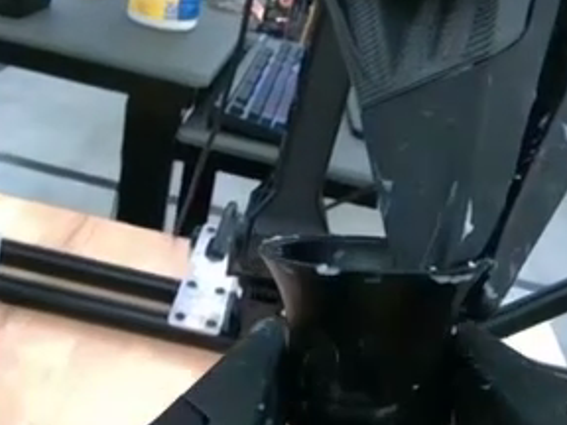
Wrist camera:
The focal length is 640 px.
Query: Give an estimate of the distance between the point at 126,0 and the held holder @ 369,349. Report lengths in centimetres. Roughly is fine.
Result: 106 cm
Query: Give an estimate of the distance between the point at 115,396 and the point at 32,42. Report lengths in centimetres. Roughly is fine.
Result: 52 cm
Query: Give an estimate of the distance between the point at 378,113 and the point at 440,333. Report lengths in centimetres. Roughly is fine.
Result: 4 cm
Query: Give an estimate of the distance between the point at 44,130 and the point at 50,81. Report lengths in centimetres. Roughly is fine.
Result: 60 cm
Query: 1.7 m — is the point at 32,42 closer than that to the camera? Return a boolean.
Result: True
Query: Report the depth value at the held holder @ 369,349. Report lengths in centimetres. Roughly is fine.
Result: 8 cm
